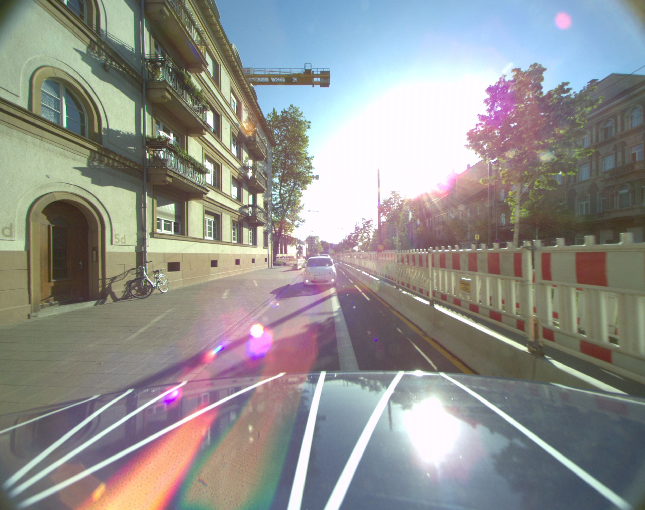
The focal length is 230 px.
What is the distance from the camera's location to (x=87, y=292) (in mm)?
6744

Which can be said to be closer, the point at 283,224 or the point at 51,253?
the point at 51,253

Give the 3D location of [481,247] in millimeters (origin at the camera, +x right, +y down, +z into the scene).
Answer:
(30329, -1417, 43712)

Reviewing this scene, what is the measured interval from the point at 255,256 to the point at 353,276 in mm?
10004

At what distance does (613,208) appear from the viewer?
2233cm

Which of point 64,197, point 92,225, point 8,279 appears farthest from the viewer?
point 92,225

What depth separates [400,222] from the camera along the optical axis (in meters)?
16.2

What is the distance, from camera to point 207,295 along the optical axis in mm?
9286

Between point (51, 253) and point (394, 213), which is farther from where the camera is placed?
point (394, 213)

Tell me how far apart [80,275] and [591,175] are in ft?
137

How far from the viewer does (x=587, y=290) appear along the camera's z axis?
5.61ft

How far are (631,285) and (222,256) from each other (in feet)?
51.7

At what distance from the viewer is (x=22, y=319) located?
511 cm

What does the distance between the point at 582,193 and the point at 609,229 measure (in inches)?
201

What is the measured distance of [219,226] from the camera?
14.6 m

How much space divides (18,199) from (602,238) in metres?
41.4

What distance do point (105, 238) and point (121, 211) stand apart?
1.06 m

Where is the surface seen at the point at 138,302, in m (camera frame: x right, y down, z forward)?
(-6.08, 1.57, 7.66)

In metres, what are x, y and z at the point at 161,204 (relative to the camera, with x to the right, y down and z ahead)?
(-6.74, -2.12, 9.70)

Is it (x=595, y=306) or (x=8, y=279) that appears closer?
(x=595, y=306)

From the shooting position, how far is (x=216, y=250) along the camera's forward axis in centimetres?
1403

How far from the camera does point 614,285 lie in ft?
5.05

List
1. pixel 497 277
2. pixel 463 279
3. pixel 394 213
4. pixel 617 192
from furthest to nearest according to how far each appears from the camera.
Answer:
pixel 617 192
pixel 394 213
pixel 463 279
pixel 497 277
